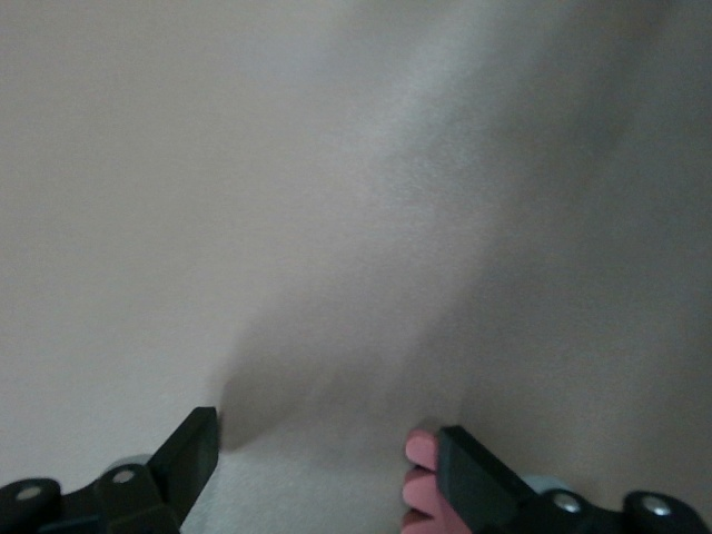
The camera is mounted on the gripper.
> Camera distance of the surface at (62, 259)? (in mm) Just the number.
165
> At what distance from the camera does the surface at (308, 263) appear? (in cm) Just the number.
15.5
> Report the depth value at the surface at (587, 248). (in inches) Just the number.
5.7
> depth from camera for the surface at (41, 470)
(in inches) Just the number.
6.2
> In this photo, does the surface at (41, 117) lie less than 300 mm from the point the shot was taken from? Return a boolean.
True
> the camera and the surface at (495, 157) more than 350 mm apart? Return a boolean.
False
